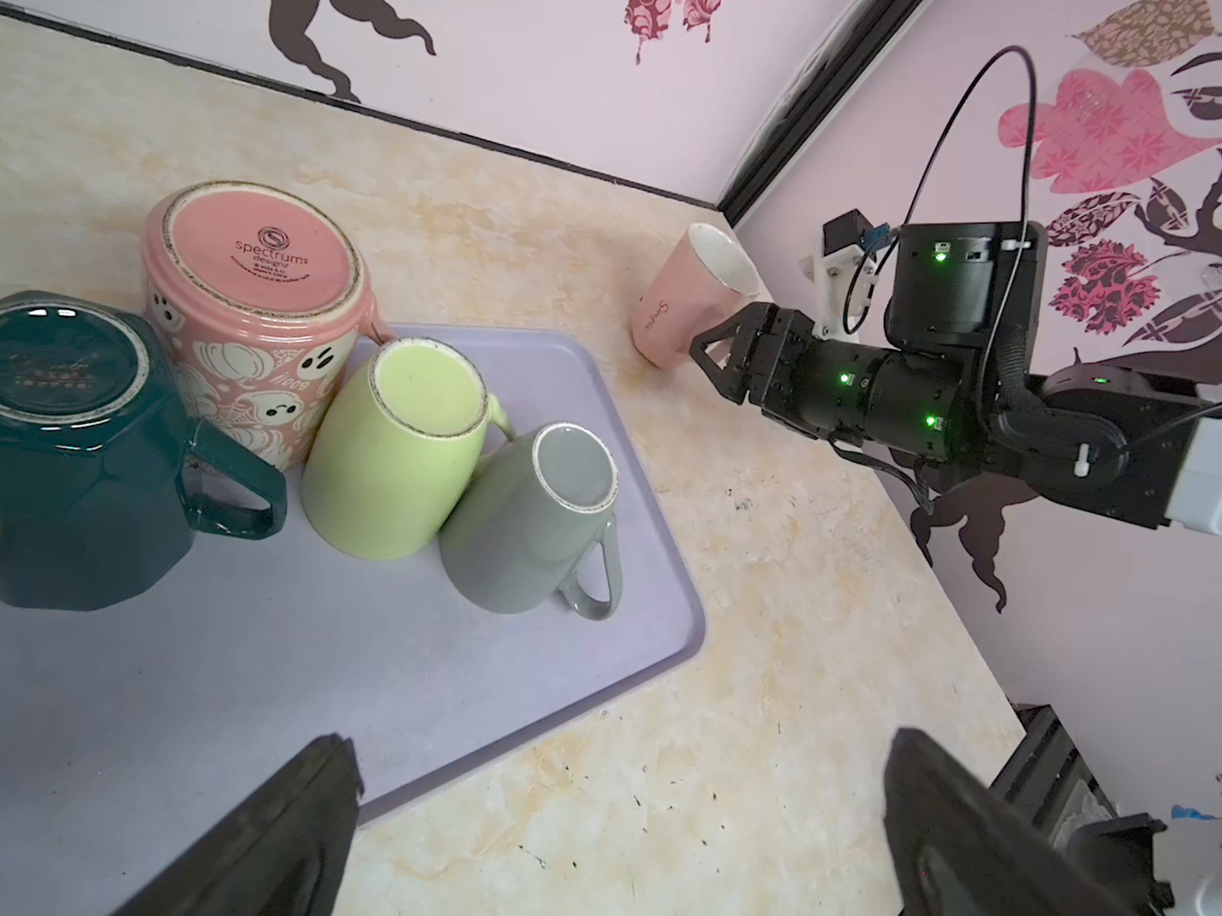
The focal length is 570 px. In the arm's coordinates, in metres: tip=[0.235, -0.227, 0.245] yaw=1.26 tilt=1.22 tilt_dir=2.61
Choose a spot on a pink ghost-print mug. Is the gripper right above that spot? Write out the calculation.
Pink ghost-print mug: at (261, 303)
Where the gripper would land: (337, 880)
Error right in the image: about -0.102 m
Error up in the image: about 0.167 m
Image right, in the arm's axes = (cos(yaw), sin(yaw)) = (cos(1.26), sin(1.26)) = (0.306, 0.952)
Image up, in the arm's axes = (-sin(yaw), cos(yaw)) = (-0.952, 0.306)
Move = error right * image right + error up * image up = -0.102 * (0.306, 0.952) + 0.167 * (-0.952, 0.306) = (-0.190, -0.046) m
Goal = tip + move = (0.235, -0.227) + (-0.190, -0.046) = (0.045, -0.273) m
Distance to move = sqrt((-0.190)^2 + (-0.046)^2) = 0.195 m
Lined up (within 0.02 m)? 0.195 >= 0.02, so no
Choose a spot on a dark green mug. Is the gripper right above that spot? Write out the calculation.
Dark green mug: at (51, 431)
Where the gripper would land: (337, 880)
Error right in the image: about -0.135 m
Error up in the image: about 0.094 m
Image right, in the arm's axes = (cos(yaw), sin(yaw)) = (cos(1.26), sin(1.26)) = (0.306, 0.952)
Image up, in the arm's axes = (-sin(yaw), cos(yaw)) = (-0.952, 0.306)
Move = error right * image right + error up * image up = -0.135 * (0.306, 0.952) + 0.094 * (-0.952, 0.306) = (-0.131, -0.100) m
Goal = tip + move = (0.235, -0.227) + (-0.131, -0.100) = (0.104, -0.327) m
Distance to move = sqrt((-0.131)^2 + (-0.100)^2) = 0.165 m
Lined up (within 0.02 m)? 0.165 >= 0.02, so no
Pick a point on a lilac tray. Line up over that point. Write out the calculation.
Lilac tray: at (96, 730)
Where the gripper would land: (337, 880)
Error right in the image: about -0.106 m
Error up in the image: about 0.042 m
Image right, in the arm's axes = (cos(yaw), sin(yaw)) = (cos(1.26), sin(1.26)) = (0.306, 0.952)
Image up, in the arm's axes = (-sin(yaw), cos(yaw)) = (-0.952, 0.306)
Move = error right * image right + error up * image up = -0.106 * (0.306, 0.952) + 0.042 * (-0.952, 0.306) = (-0.072, -0.088) m
Goal = tip + move = (0.235, -0.227) + (-0.072, -0.088) = (0.163, -0.315) m
Distance to move = sqrt((-0.072)^2 + (-0.088)^2) = 0.114 m
Lined up to begin with (within 0.02 m)? 0.114 >= 0.02, so no
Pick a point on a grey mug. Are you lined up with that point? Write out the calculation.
Grey mug: at (523, 527)
Where the gripper would land: (337, 880)
Error right in the image: about 0.036 m
Error up in the image: about 0.136 m
Image right, in the arm's axes = (cos(yaw), sin(yaw)) = (cos(1.26), sin(1.26)) = (0.306, 0.952)
Image up, in the arm's axes = (-sin(yaw), cos(yaw)) = (-0.952, 0.306)
Move = error right * image right + error up * image up = 0.036 * (0.306, 0.952) + 0.136 * (-0.952, 0.306) = (-0.118, 0.076) m
Goal = tip + move = (0.235, -0.227) + (-0.118, 0.076) = (0.117, -0.151) m
Distance to move = sqrt((-0.118)^2 + 0.076^2) = 0.140 m
Lined up (within 0.02 m)? 0.140 >= 0.02, so no
